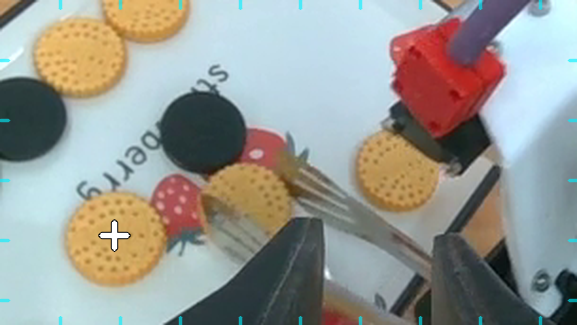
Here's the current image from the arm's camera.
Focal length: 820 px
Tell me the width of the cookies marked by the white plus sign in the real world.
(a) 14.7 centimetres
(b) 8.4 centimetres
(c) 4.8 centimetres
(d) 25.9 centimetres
c
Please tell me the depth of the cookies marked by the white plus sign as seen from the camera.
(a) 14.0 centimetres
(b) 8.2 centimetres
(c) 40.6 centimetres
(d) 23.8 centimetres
c
